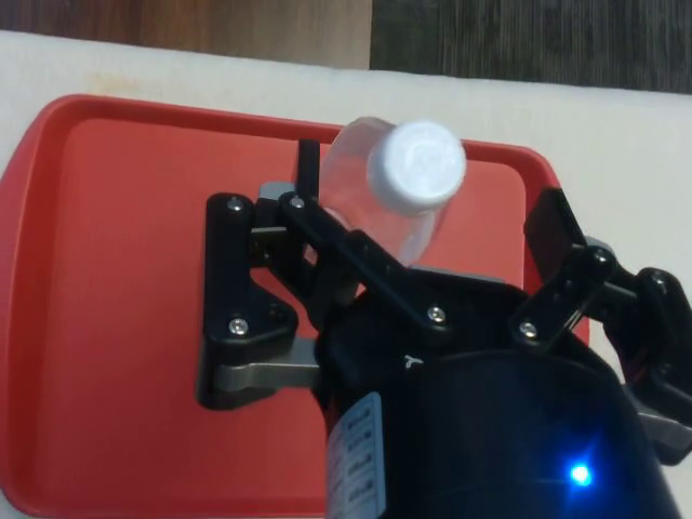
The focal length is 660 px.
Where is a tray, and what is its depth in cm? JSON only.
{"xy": [106, 435], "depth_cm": 41.7}
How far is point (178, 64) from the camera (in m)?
0.451
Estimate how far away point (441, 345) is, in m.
0.148
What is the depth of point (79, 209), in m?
0.427
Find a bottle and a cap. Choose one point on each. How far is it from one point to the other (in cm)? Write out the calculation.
Bottle: pixel (390, 177), depth ≈ 23.4 cm
Cap: pixel (416, 164), depth ≈ 23.6 cm
Offset across the image ≈ 1.1 cm
Depth offset = 23.6 − 23.4 = 0.2 cm
Distance = √(offset across the image² + depth offset²) = √(1.1² + 0.2²) = 1.1 cm
